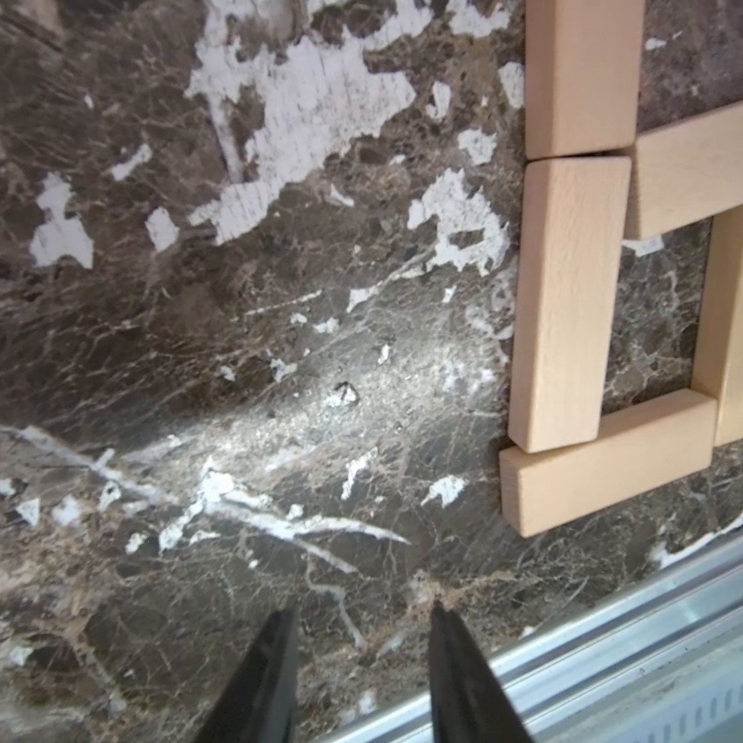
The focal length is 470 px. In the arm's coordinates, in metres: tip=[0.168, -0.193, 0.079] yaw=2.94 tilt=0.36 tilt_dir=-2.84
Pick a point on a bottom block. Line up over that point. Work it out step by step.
Bottom block: pixel (652, 446)
Where the gripper would land: (304, 476)
Offset right in the picture ~ 0.134 m
Offset up in the picture ~ -0.002 m
Picture right, in the arm's axes = (cos(yaw), sin(yaw)) = (cos(2.94), sin(2.94)) = (-0.980, 0.200)
Picture up, in the arm's axes = (-sin(yaw), cos(yaw)) = (-0.200, -0.980)
Move = offset right * picture right + offset up * picture up = 0.134 * (-0.980, 0.200) + (-0.002) * (-0.200, -0.980) = (-0.131, 0.029) m
New position = tip + move = (0.168, -0.193) + (-0.131, 0.029) = (0.037, -0.164) m
Length of the move = sqrt((-0.131)**2 + 0.029**2) = 0.134 m
Lined up before moving (within 0.02 m)? 0.134 >= 0.02, so no
